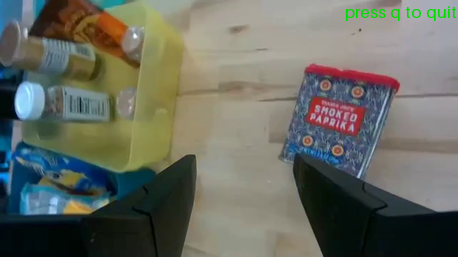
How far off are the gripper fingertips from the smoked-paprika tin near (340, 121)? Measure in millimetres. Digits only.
97
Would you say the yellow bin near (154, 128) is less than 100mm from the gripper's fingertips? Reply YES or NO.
NO
